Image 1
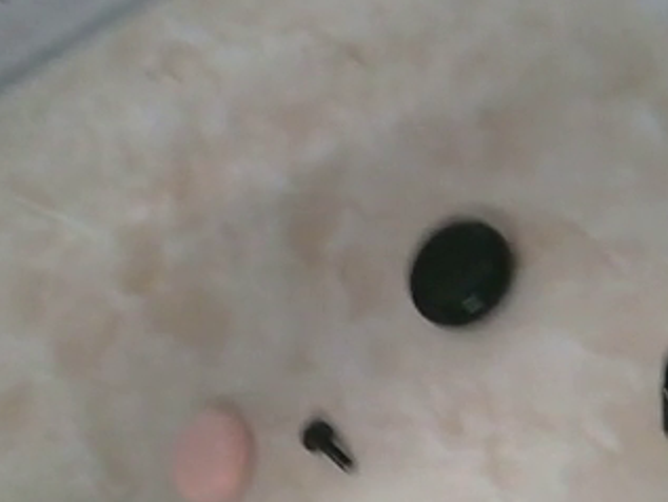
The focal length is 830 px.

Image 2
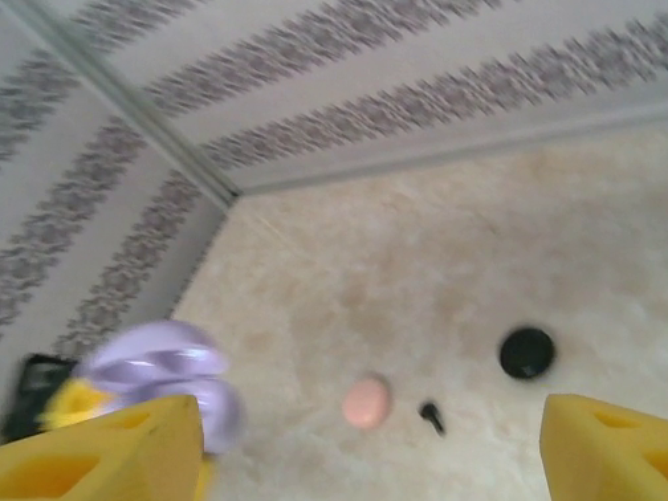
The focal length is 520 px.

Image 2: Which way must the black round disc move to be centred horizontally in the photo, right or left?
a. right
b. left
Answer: b
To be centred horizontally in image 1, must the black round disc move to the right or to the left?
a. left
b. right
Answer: a
